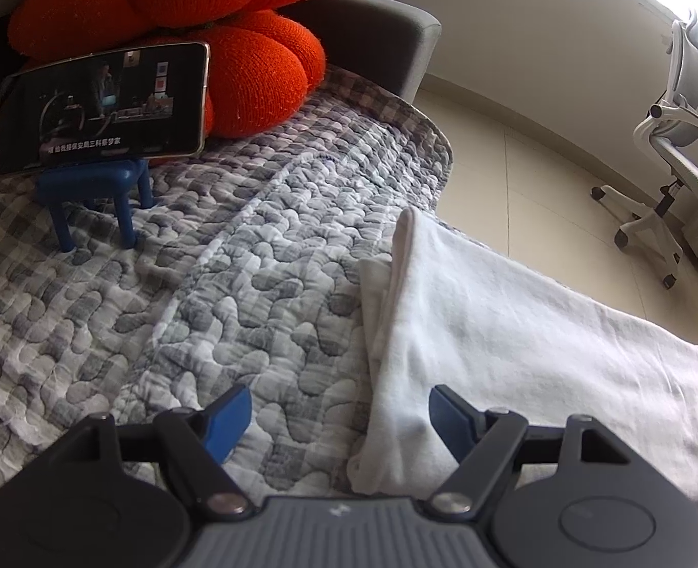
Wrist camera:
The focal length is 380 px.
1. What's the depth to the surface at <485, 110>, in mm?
1765 millimeters
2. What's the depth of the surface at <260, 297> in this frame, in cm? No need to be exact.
21 centimeters
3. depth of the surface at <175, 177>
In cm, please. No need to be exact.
28 centimeters
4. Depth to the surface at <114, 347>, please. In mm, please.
182 millimeters
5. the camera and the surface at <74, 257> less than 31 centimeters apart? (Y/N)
Y
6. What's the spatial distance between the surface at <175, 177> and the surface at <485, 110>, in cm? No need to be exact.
189 centimeters
